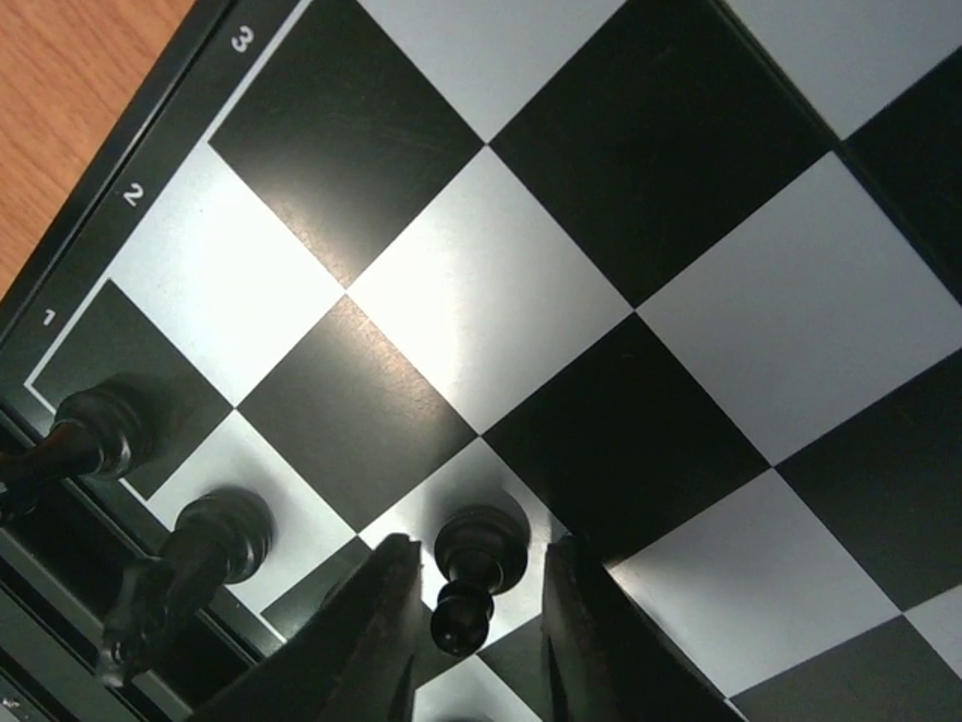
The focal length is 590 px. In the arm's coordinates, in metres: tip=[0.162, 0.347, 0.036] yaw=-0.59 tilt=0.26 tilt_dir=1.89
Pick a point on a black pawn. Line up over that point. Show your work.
Black pawn: pixel (483, 545)
Going straight down, the gripper lands at: (488, 568)
Error right in the picture ≈ -0.001 m
Error up in the picture ≈ 0.004 m
Picture right, in the arm's axes = (cos(yaw), sin(yaw)) = (cos(-0.59), sin(-0.59)) = (0.831, -0.556)
Picture up, in the arm's axes = (-sin(yaw), cos(yaw)) = (0.556, 0.831)
Move = error right × picture right + error up × picture up = -0.001 × (0.831, -0.556) + 0.004 × (0.556, 0.831) = (0.001, 0.004) m
Target = tip + move = (0.162, 0.347) + (0.001, 0.004) = (0.163, 0.351) m
Distance to move = √(0.001² + 0.004²) = 0.004 m
Lined up before moving (within 0.02 m)? 0.004 < 0.02, so yes
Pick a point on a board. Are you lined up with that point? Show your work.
Board: pixel (606, 266)
Going straight down, the gripper lands at: (488, 568)
Error right in the picture ≈ 0.016 m
Error up in the picture ≈ 0.048 m
Picture right, in the arm's axes = (cos(yaw), sin(yaw)) = (cos(-0.59), sin(-0.59)) = (0.831, -0.556)
Picture up, in the arm's axes = (-sin(yaw), cos(yaw)) = (0.556, 0.831)
Move = error right × picture right + error up × picture up = 0.016 × (0.831, -0.556) + 0.048 × (0.556, 0.831) = (0.040, 0.031) m
Target = tip + move = (0.162, 0.347) + (0.040, 0.031) = (0.202, 0.378) m
Distance to move = √(0.040² + 0.031²) = 0.051 m
Lined up (within 0.02 m)? 0.051 ≥ 0.02, so no
